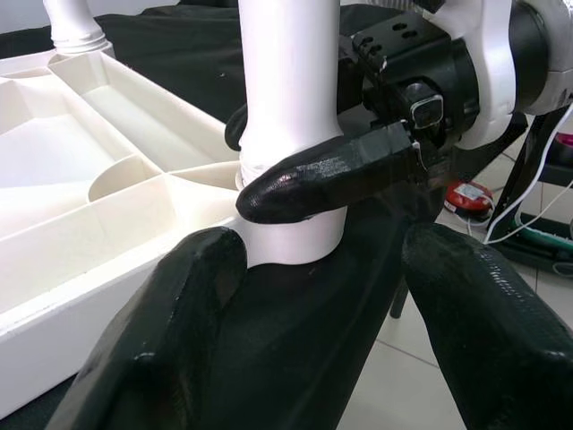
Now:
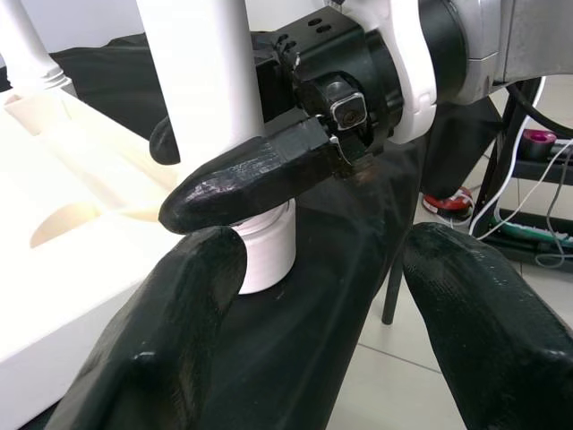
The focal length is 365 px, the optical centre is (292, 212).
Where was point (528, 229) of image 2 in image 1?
[549, 236]
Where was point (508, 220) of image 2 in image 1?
[529, 225]
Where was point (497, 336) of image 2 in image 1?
on the gripper
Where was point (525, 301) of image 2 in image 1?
on the gripper
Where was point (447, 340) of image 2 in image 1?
on the gripper
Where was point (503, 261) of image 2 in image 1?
on the gripper
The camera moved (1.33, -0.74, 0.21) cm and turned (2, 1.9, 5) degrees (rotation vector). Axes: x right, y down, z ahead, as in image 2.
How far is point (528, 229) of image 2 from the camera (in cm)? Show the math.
Match in image 1: (549, 236)
Lens distortion: small
Without the rotation = (549, 236) rotated by (-2, -1.9, -5) degrees = (533, 227)
Parallax in x = 533 − 528 = 5 px, too small to triangulate
Estimated depth ≈ 89.9 cm
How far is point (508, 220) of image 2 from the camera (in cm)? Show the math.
Match in image 1: (529, 225)
Lens distortion: small
Without the rotation = (529, 225) rotated by (-2, -1.9, -5) degrees = (513, 218)
Parallax in x = 513 − 508 = 5 px, too small to triangulate
Estimated depth ≈ 91.7 cm
